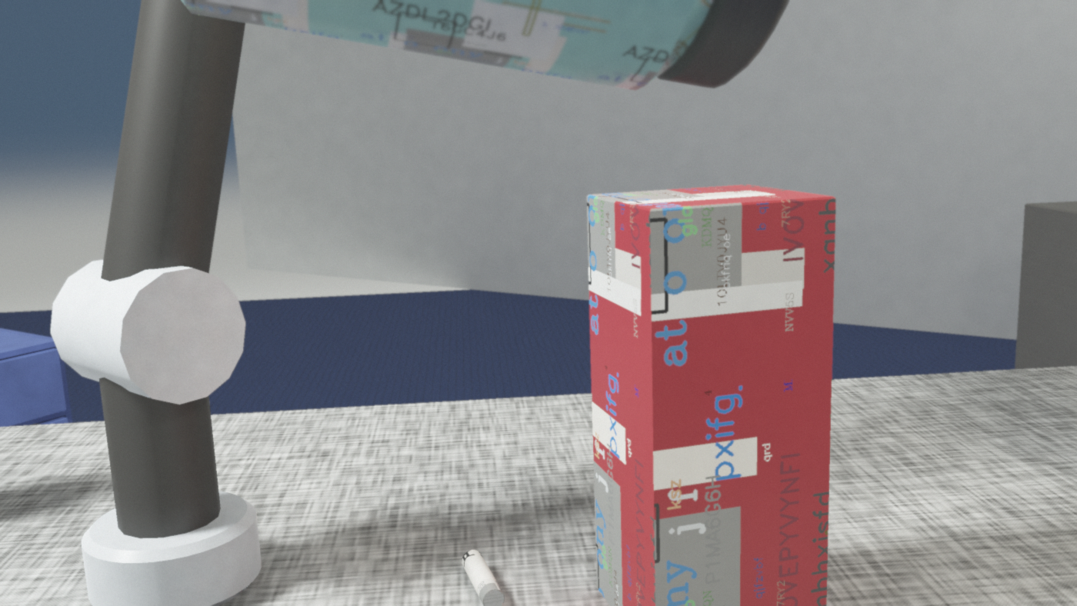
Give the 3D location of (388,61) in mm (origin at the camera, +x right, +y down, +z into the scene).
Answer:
(-773, -1246, 5126)

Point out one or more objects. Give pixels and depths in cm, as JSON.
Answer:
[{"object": "battery", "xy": [482, 579], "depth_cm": 46.2}]

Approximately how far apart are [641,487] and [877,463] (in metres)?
0.276

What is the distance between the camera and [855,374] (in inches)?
129.78

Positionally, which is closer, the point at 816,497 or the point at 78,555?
the point at 816,497

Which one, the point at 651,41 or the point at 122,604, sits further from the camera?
the point at 122,604

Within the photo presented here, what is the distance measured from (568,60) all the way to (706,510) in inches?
9.49

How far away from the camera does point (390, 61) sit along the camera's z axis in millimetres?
5120

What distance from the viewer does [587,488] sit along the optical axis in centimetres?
59.2

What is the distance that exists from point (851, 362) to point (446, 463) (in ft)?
9.952

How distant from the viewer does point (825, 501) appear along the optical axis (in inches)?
16.17

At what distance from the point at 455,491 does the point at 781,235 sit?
29.2 cm

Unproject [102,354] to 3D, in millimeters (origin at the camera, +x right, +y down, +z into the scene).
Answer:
(-190, 23, 434)

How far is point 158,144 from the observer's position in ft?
1.450

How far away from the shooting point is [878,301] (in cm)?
394.3

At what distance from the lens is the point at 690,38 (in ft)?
0.656

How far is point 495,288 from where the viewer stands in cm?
500.8

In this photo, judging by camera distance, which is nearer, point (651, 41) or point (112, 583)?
point (651, 41)
